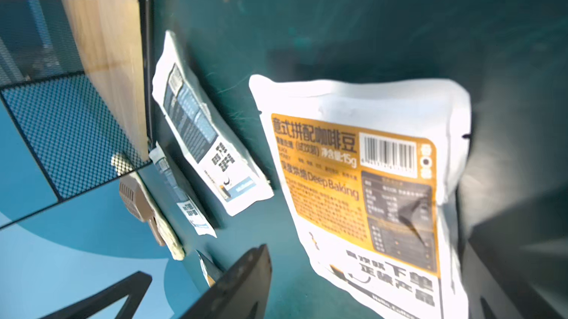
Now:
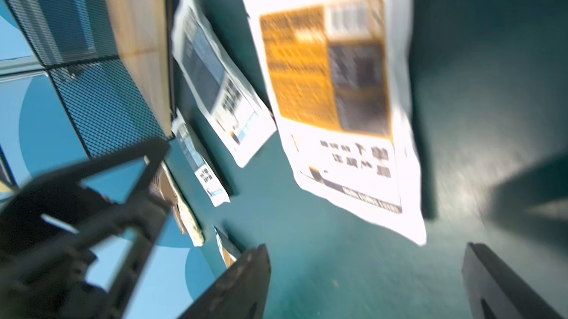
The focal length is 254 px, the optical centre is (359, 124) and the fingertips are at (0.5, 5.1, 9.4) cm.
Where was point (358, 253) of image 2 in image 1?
out of view
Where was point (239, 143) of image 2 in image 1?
[230, 197]
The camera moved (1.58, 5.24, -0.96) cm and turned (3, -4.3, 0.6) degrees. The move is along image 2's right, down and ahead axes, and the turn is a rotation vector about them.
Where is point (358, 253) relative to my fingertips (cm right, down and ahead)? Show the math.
Same point in image 1: out of view, so can't triangulate
Depth ≈ 17.9 cm
Right of the camera ≈ -0.1 cm
Down from the camera ≈ 8.5 cm
Offset = (right, down, depth) - fingertips = (-0.1, 8.5, 17.9) - (0.5, 5.1, 9.4) = (-0.6, 3.4, 8.5) cm
Would closing now pinch that exact spot? no
